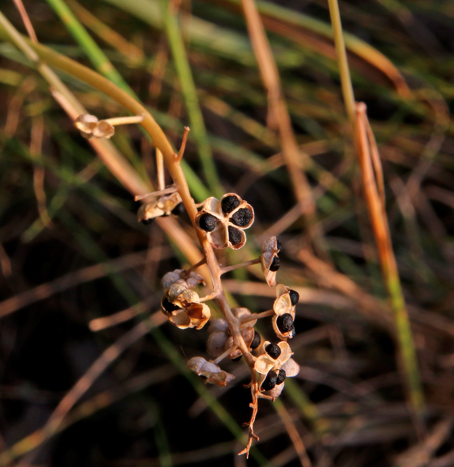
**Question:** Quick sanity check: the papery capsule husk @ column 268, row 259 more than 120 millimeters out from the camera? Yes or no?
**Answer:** no

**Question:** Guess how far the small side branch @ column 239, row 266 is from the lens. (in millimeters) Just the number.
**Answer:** 90

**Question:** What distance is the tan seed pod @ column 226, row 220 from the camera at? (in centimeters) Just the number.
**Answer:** 8.6

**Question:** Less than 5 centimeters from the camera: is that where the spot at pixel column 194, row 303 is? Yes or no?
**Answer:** no

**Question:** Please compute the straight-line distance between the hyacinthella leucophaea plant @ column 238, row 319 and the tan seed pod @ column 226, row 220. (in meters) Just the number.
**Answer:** 0.015

